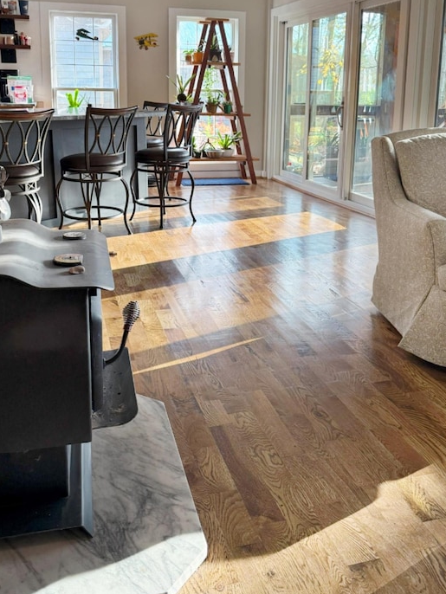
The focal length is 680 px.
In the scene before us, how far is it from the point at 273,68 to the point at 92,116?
163 inches

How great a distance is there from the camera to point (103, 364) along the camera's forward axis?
1.83 metres

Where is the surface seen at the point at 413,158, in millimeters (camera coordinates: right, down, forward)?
(925, -670, 3334)

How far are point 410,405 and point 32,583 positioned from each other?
61.3 inches

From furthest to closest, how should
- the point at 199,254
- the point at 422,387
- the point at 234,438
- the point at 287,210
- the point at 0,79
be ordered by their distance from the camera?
the point at 0,79 > the point at 287,210 > the point at 199,254 > the point at 422,387 > the point at 234,438

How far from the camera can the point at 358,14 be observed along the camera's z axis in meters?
6.62

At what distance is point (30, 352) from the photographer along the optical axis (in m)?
1.56

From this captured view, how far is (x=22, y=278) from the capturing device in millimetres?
1468

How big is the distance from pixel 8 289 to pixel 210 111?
7230 millimetres

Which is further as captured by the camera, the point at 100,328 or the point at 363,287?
the point at 363,287

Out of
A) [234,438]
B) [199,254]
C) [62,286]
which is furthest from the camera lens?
[199,254]

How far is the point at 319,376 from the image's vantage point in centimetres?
287

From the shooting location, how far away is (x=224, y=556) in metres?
1.74

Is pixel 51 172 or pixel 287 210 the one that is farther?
pixel 287 210

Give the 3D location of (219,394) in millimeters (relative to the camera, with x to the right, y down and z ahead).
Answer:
(-14, 386, 2699)

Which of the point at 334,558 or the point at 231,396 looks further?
the point at 231,396

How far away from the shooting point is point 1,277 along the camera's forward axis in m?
1.48

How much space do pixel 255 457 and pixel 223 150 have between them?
21.7ft

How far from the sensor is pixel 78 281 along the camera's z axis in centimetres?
154

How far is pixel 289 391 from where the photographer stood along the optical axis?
2.73 meters

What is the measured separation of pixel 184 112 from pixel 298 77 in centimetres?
288

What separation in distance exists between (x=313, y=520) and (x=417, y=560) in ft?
1.00

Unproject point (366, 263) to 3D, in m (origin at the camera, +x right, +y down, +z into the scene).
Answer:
(0.99, -0.23, 4.71)
